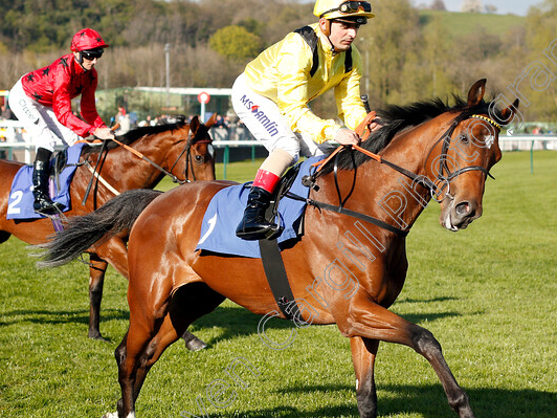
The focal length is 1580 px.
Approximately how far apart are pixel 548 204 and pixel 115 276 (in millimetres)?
18968

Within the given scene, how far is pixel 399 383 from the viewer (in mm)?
10795

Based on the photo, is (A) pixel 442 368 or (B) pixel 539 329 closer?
(A) pixel 442 368

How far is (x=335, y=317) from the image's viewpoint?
762 cm

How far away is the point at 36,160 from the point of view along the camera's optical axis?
44.3 feet

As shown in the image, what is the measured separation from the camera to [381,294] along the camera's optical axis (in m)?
7.53

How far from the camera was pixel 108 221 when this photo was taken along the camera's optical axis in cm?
972

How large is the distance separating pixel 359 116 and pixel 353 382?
2493 mm

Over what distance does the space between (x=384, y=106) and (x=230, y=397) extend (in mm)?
2622

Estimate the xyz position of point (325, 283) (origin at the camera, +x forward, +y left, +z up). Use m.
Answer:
(7.67, -0.23, -0.36)

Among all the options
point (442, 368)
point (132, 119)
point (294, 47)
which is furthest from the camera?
point (132, 119)

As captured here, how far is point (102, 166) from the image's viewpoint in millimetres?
13532

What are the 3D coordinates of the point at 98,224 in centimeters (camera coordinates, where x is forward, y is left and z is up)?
(970, 110, -10)

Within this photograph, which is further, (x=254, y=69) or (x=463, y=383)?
(x=463, y=383)

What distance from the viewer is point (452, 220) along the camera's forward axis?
23.1ft

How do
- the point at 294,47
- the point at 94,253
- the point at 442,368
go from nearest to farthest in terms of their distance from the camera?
1. the point at 442,368
2. the point at 294,47
3. the point at 94,253

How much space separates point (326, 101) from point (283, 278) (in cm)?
5835

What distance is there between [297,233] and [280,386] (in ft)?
9.72

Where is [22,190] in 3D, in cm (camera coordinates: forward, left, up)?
(1372, 223, 16)

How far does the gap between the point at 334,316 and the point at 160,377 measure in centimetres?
363

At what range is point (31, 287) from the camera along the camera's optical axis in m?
17.5

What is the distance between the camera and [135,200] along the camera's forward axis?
982cm

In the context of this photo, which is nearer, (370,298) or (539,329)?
(370,298)
